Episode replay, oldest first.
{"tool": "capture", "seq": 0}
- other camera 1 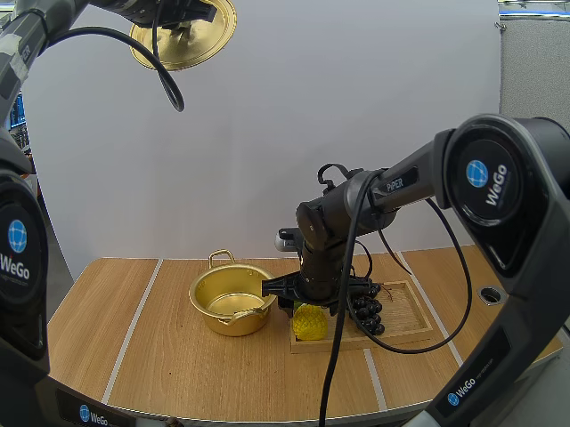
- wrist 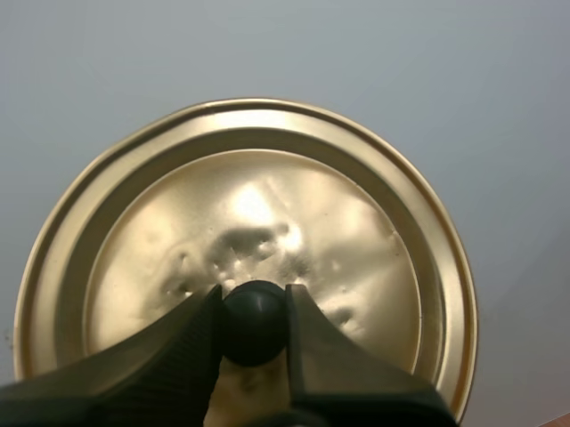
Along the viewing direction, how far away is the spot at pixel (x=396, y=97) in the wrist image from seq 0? Roughly 28.2 centimeters from the viewpoint.
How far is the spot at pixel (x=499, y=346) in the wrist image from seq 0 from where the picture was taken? Its depth is about 44.3 centimeters.
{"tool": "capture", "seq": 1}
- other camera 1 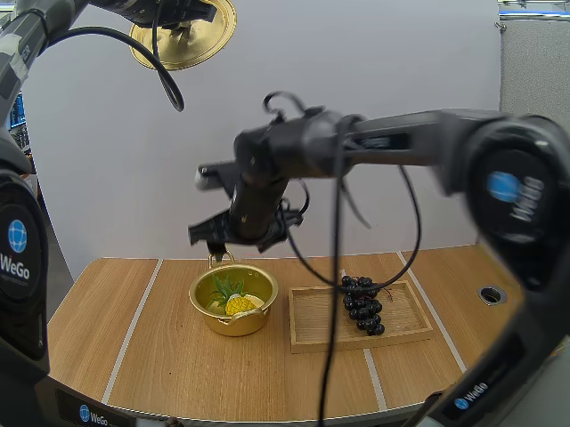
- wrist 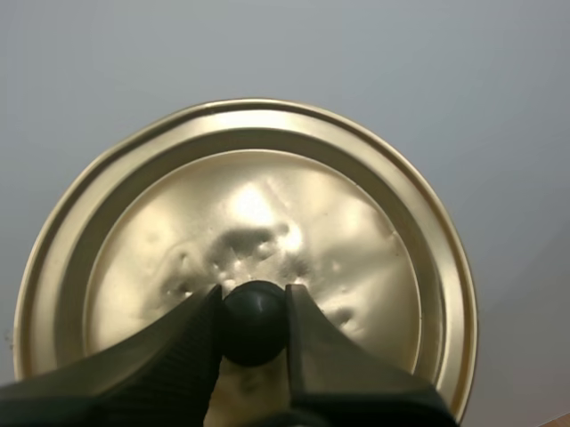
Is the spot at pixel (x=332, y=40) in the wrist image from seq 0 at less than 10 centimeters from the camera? No.
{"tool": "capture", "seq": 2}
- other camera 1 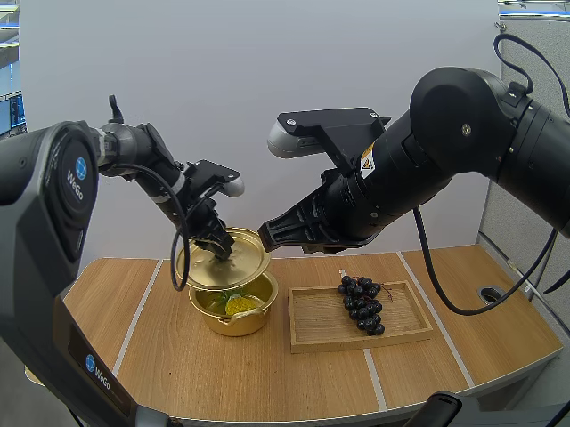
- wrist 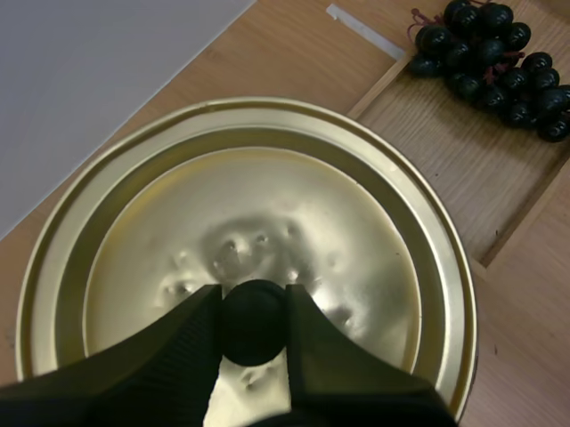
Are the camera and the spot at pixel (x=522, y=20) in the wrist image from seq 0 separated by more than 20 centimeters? Yes.
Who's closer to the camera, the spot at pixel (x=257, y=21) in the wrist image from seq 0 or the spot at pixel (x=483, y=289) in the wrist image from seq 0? The spot at pixel (x=257, y=21) in the wrist image from seq 0 is closer.
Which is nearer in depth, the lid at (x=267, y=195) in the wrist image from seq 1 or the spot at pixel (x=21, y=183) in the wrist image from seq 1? The lid at (x=267, y=195) in the wrist image from seq 1 is closer.
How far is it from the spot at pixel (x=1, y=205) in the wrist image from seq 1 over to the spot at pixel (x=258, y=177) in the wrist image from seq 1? They're about 22.9 centimeters apart.
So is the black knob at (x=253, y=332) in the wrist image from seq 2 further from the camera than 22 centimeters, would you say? No.
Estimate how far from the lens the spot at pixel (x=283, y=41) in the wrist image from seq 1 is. Roughly 26.3 centimeters.
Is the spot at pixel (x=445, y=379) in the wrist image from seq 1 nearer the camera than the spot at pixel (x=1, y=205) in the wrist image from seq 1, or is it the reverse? Pretty sure it's the spot at pixel (x=445, y=379) in the wrist image from seq 1.
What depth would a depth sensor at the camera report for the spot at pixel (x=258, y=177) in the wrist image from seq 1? That's 14.5 centimeters.
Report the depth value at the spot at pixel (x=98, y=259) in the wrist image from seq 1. It's 13.8 centimeters away.
